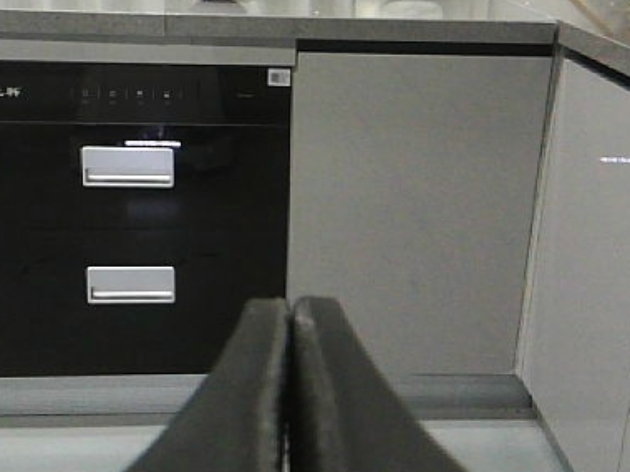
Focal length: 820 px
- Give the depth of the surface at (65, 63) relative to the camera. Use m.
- 1.406 m from the camera.
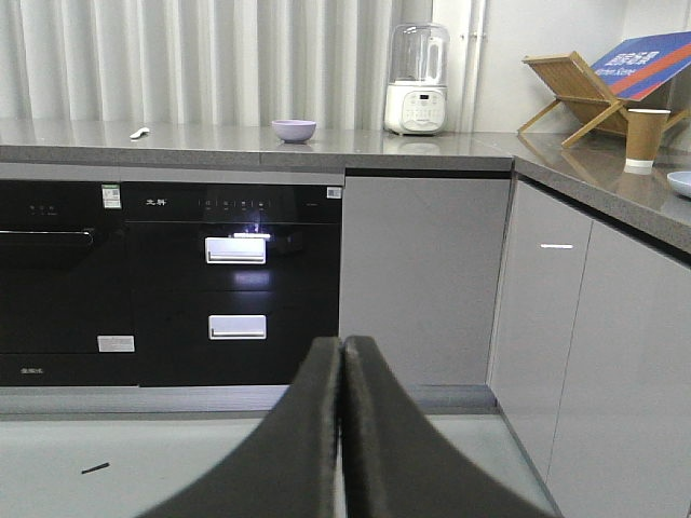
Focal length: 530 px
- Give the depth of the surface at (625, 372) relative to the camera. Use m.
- 0.964 m from the camera.
